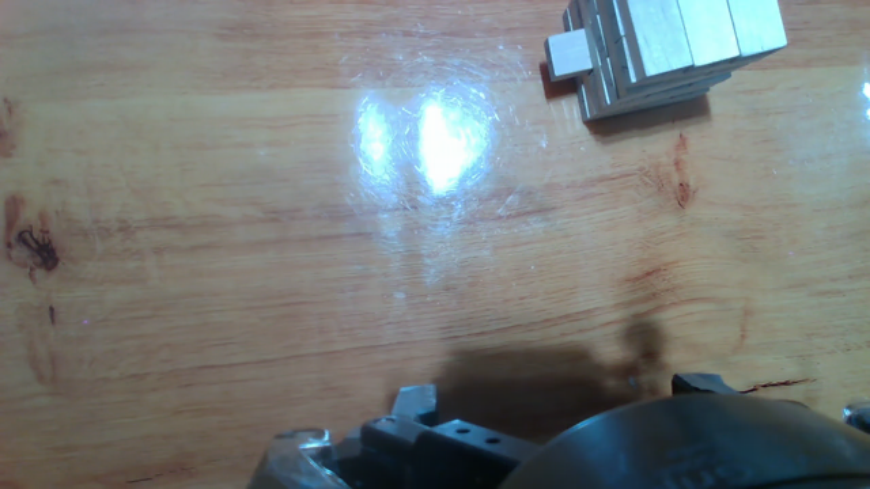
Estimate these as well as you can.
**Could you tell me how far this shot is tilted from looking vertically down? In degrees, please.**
1 degree

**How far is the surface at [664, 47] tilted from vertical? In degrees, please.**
88 degrees

